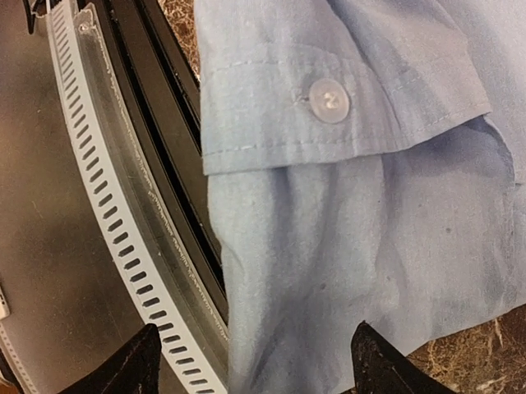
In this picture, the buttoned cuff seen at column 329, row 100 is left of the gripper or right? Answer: Right
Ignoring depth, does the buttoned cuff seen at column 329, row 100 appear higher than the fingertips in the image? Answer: Yes
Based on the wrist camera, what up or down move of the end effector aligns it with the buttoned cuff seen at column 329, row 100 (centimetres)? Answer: Up: 8 cm
